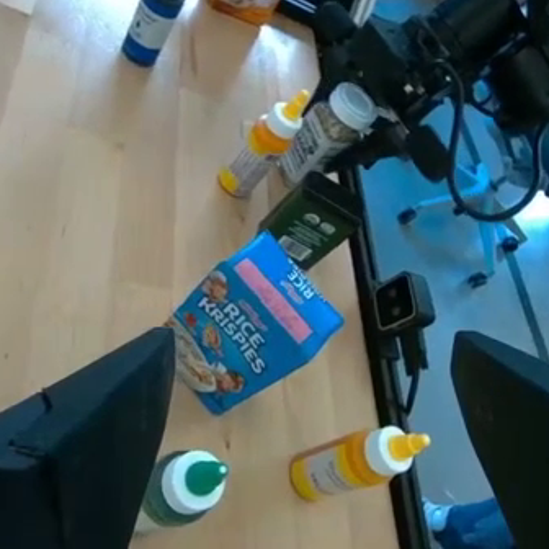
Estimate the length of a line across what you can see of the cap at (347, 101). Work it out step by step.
Actual size ≈ 4.6 cm
Edge pixels: (334, 88), (371, 125)
Size in the image = √((371 − 334)² + (125 − 88)²) = 52 px
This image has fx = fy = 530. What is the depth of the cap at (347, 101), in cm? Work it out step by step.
Depth = focal length × actual size ÷ size in the image = 530 × 4.6 ÷ 52 = 46.9 cm
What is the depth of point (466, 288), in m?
2.057
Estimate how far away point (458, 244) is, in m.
2.169
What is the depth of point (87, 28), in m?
0.492
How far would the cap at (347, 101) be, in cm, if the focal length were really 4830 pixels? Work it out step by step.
Depth = focal length × actual size ÷ size in the image = 4830 × 4.6 ÷ 52 = 427.3 cm
